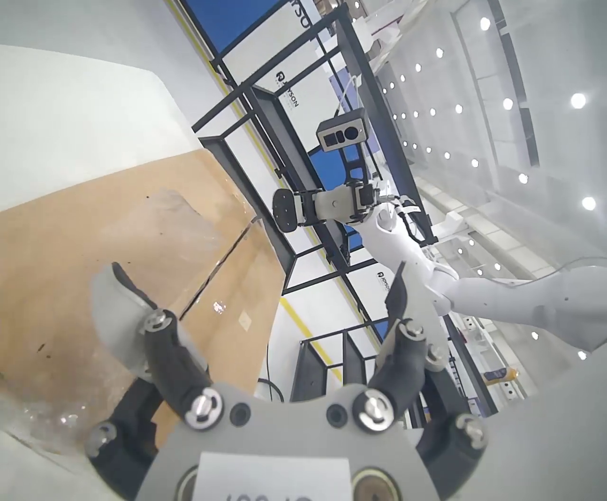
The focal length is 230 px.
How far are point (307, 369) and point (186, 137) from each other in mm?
1664

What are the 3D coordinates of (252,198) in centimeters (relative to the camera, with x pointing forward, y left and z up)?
(120.1, 20.1, 29.6)

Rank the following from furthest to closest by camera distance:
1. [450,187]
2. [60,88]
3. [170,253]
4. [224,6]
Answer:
[450,187] → [224,6] → [60,88] → [170,253]

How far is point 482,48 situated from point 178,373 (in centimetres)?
538.1

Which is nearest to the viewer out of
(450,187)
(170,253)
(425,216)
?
(170,253)

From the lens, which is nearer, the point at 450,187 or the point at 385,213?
the point at 385,213

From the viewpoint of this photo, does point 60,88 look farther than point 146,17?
No

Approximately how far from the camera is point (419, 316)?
0.318ft

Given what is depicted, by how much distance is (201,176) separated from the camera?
0.280 m

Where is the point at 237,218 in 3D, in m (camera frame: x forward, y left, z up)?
(0.313, 0.073, 0.050)

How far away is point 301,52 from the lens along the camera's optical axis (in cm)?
225.6

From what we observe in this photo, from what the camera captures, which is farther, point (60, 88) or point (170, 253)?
point (60, 88)

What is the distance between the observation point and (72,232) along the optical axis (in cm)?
13.3

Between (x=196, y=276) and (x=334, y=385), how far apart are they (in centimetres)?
221.6

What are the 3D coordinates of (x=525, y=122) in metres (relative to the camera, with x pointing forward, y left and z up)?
(3.202, -3.665, 2.063)

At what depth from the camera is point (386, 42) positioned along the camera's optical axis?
3.847m

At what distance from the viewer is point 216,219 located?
0.890ft

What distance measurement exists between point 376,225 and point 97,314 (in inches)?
16.11

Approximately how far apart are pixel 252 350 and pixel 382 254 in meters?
0.325

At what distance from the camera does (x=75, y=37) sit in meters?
1.052

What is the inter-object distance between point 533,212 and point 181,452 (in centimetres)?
566.9

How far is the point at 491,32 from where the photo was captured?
2909 millimetres

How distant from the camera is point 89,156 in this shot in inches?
12.77
